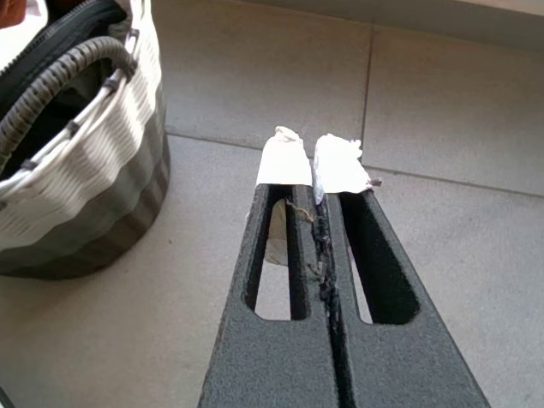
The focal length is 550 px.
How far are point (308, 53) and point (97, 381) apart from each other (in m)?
0.519

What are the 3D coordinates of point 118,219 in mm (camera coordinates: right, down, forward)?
(-154, 14, 563)

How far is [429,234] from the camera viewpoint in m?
0.739

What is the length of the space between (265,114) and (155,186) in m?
0.222

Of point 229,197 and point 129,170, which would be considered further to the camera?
point 229,197

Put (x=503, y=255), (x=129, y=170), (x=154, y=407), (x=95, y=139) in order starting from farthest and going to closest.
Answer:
(x=503, y=255) → (x=154, y=407) → (x=129, y=170) → (x=95, y=139)

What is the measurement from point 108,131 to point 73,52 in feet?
0.323

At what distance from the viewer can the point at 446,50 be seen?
0.823 meters

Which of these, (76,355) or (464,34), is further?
(464,34)

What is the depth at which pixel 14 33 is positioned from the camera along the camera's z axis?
1.191 ft

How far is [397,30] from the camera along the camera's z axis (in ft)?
2.715

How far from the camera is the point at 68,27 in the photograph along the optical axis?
38.3 centimetres

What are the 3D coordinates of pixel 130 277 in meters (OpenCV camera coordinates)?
(-0.172, 0.088, 0.685)

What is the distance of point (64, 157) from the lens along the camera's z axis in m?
0.364

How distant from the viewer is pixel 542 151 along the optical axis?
788 mm

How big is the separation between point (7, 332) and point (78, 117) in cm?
39.8

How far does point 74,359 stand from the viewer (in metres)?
0.652

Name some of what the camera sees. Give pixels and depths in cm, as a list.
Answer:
- basket [97,154]: 40.3 cm
